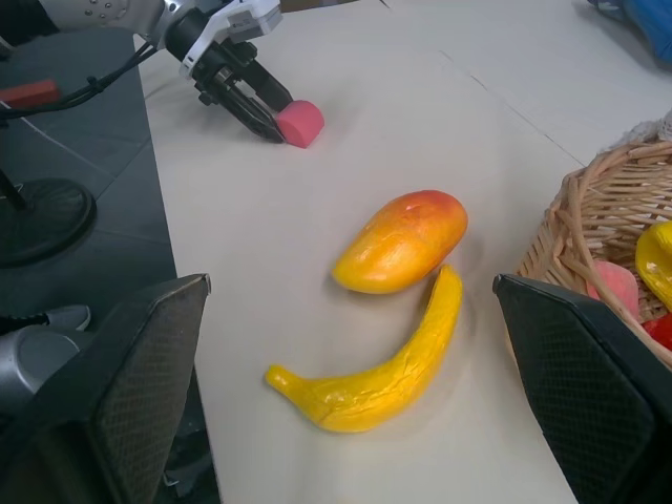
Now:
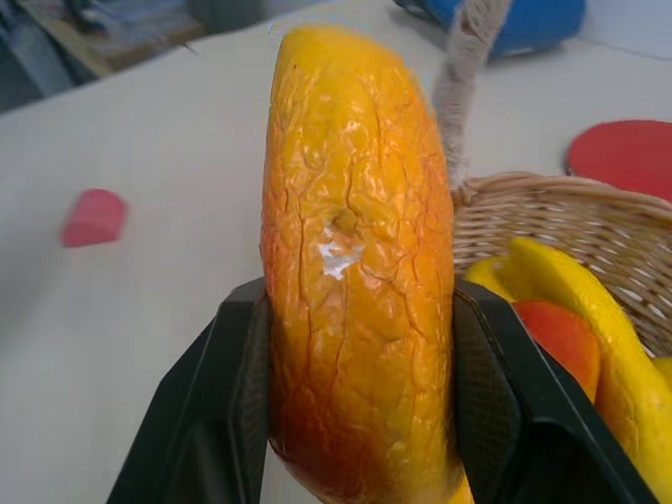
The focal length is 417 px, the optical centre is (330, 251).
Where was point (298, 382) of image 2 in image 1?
moved
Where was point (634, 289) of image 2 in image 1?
out of view
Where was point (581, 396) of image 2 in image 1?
on the gripper
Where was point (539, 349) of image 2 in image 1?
on the gripper
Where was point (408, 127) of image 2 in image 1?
moved
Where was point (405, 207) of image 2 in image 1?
moved
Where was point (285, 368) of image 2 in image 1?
moved
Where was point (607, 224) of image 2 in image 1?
out of view
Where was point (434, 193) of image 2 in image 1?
moved
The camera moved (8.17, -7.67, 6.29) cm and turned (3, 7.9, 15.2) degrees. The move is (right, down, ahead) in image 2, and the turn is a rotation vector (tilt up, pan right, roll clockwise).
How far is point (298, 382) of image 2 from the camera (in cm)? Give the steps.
In image 1: it moved, so can't triangulate
Depth ≈ 7.2 cm
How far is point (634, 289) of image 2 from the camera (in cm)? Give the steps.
In image 1: out of view, so can't triangulate
Depth ≈ 23.9 cm
